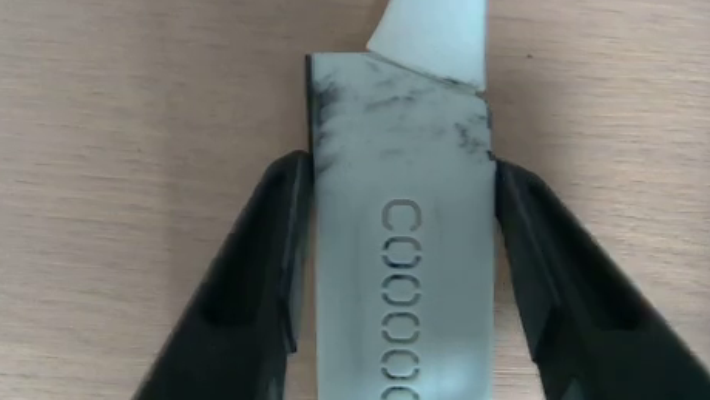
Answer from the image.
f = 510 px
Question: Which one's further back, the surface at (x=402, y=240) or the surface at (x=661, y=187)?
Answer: surface at (x=661, y=187)

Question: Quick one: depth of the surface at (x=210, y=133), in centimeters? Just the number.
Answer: 14.4

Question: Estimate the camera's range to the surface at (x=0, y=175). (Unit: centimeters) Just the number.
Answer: 14.1

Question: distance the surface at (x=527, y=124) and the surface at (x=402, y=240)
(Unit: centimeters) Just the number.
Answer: 5.7

